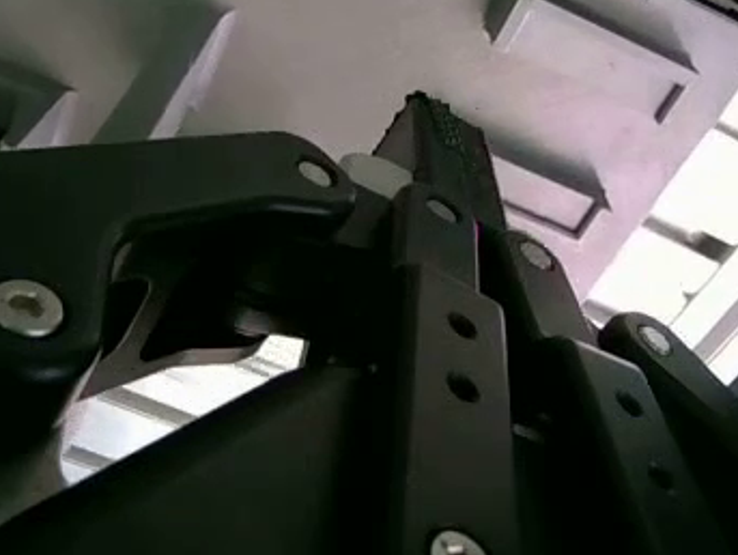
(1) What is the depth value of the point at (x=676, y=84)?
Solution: Approximately 23.2 cm
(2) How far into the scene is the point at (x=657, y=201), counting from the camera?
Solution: Approximately 26.5 cm
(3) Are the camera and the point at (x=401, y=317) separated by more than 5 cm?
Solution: Yes
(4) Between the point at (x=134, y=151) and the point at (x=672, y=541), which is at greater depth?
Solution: The point at (x=134, y=151)
